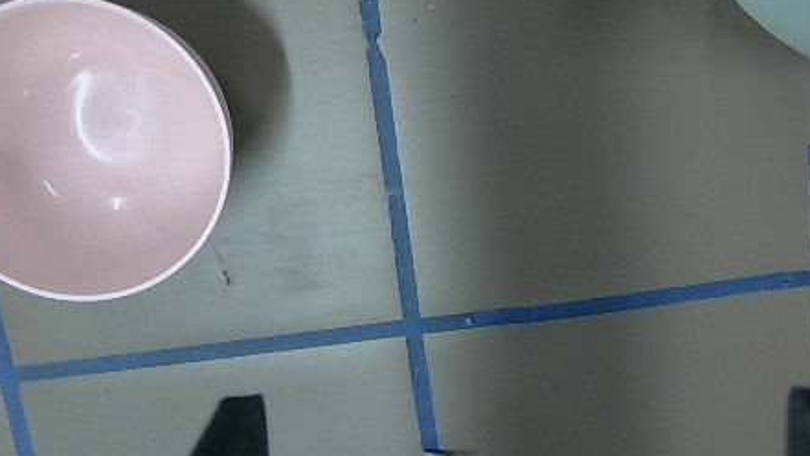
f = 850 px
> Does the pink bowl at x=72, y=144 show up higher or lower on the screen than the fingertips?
Higher.
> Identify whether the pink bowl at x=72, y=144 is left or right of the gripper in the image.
Left.
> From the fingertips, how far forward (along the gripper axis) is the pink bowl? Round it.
30 centimeters.
